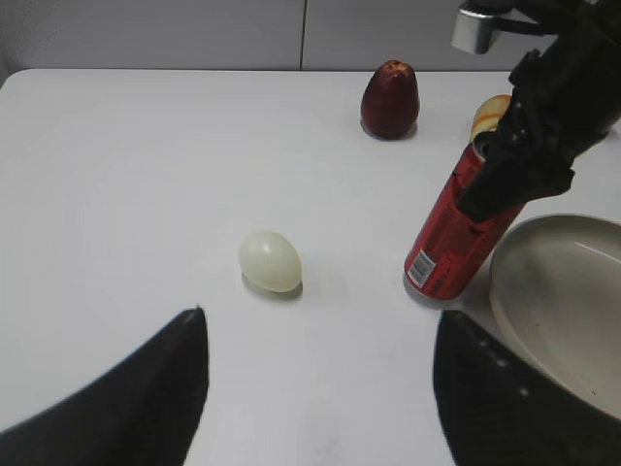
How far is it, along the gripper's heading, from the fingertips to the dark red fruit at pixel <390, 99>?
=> 42.8 centimetres
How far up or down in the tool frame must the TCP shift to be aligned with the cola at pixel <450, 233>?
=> down: 5.6 centimetres
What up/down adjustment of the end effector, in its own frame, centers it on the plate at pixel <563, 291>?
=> down: 12.5 centimetres
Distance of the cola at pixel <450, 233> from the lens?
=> 33.8 centimetres
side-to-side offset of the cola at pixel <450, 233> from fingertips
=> right: 9.5 centimetres
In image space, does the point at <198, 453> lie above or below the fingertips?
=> below
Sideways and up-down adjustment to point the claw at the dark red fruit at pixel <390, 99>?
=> right: 8.1 centimetres and up: 0.9 centimetres
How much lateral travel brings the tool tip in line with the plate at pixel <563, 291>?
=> right: 20.5 centimetres
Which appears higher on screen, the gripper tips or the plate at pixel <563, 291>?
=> the plate at pixel <563, 291>
